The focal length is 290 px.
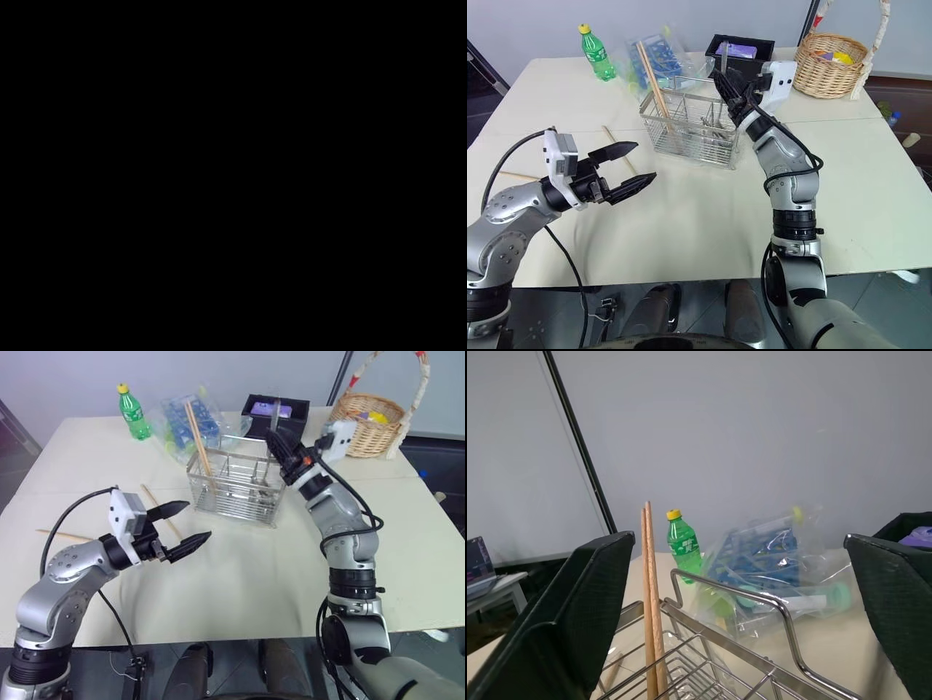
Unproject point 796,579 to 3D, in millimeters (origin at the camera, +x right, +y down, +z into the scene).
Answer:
(141, 77, 403)

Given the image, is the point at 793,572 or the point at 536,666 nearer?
the point at 536,666

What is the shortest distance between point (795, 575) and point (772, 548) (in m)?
0.067

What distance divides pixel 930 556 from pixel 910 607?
14 mm

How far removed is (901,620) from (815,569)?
14.51 inches

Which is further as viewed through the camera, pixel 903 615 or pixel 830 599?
pixel 830 599

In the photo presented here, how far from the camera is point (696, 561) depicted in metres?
0.616

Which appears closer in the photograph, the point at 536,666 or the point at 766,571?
the point at 536,666

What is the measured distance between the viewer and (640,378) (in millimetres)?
867

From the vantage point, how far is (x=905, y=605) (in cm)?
6.9

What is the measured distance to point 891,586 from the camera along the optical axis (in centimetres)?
7.5

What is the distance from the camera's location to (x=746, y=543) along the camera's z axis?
1.671ft

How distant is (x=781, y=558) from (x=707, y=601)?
135 mm

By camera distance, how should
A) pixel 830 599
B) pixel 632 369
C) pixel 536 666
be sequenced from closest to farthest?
pixel 536 666
pixel 830 599
pixel 632 369

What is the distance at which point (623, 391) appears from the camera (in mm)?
911

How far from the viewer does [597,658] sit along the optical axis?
0.233 feet

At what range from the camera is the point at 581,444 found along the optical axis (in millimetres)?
1079

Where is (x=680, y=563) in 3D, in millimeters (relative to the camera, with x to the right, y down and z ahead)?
(-32, 82, 610)

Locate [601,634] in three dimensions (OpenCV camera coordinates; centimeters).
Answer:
(-2.4, 2.8, 7.2)

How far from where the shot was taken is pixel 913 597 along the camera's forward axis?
6.7 centimetres

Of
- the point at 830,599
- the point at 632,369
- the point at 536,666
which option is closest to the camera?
the point at 536,666

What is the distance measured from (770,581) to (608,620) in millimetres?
356
